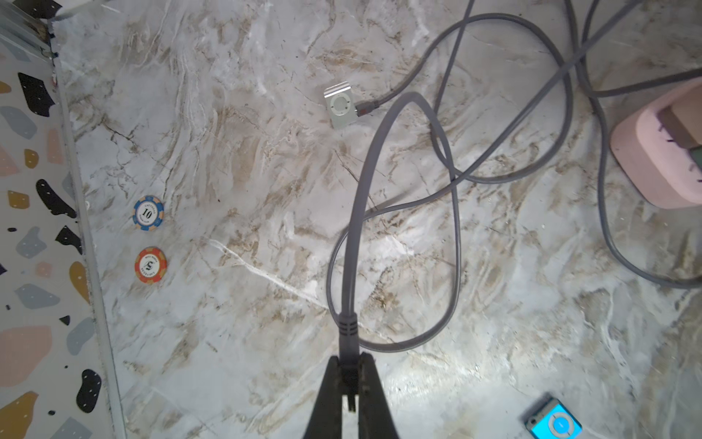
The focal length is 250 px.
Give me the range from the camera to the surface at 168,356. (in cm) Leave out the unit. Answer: 28
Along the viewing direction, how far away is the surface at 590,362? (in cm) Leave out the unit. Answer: 24
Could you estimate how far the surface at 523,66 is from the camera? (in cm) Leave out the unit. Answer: 28
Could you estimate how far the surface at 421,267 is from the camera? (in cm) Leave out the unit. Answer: 27
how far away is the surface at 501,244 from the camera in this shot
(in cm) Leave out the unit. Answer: 26
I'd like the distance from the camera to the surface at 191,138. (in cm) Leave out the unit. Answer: 30
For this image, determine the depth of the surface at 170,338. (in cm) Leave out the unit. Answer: 28
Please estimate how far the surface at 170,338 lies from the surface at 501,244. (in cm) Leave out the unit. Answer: 38
